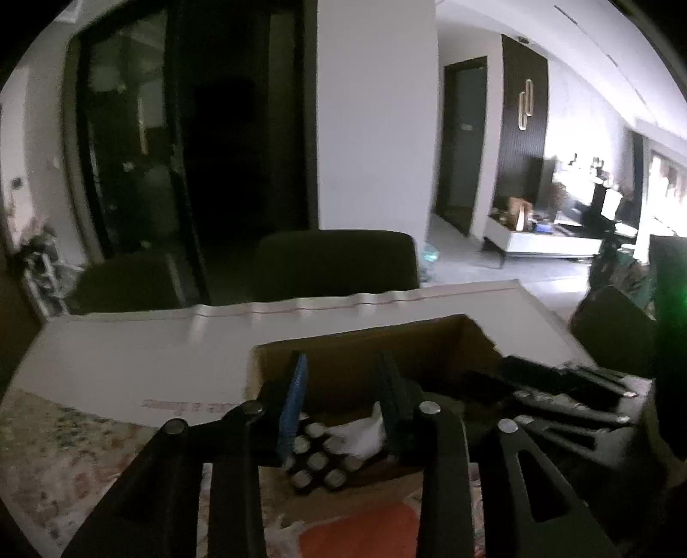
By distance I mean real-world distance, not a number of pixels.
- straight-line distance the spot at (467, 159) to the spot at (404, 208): 6.5 feet.
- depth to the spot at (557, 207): 6.3 feet.
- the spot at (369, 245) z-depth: 1.9 feet.
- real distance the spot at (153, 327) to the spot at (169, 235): 3.7 feet.
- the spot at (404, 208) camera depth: 4.4 feet.
